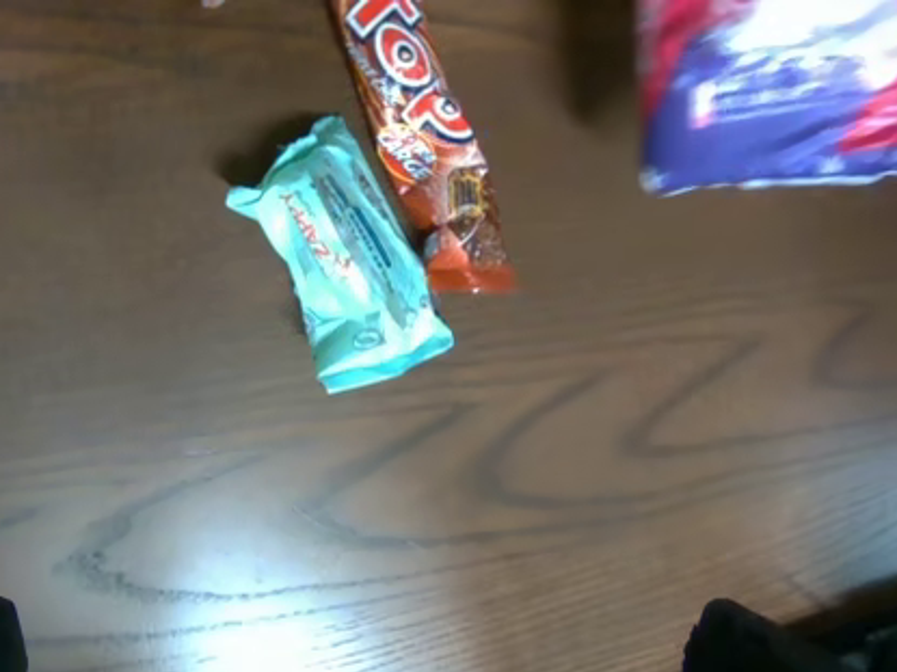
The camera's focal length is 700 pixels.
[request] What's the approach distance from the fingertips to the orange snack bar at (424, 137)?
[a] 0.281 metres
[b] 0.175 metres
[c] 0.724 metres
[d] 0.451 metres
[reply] a
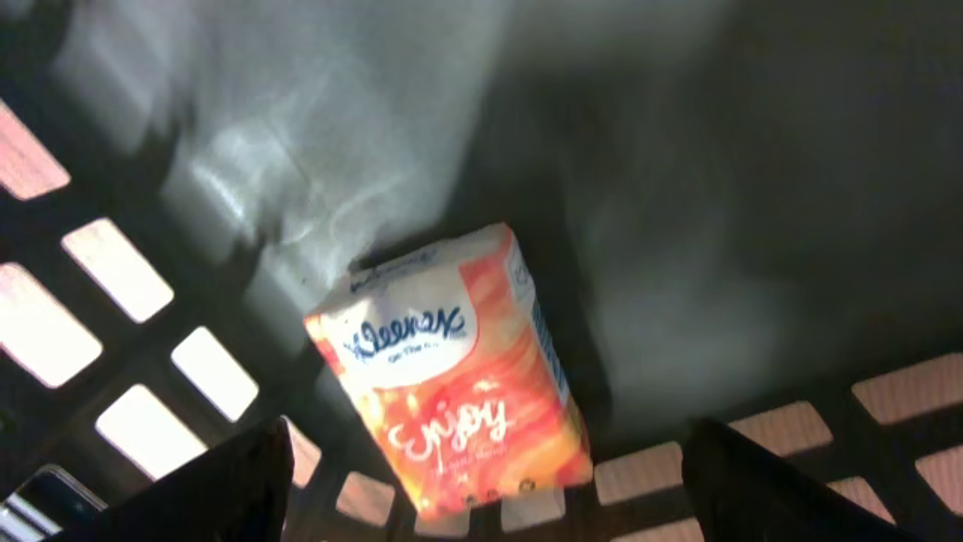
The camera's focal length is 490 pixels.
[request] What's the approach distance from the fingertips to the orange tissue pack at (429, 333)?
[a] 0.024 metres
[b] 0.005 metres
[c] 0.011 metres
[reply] a
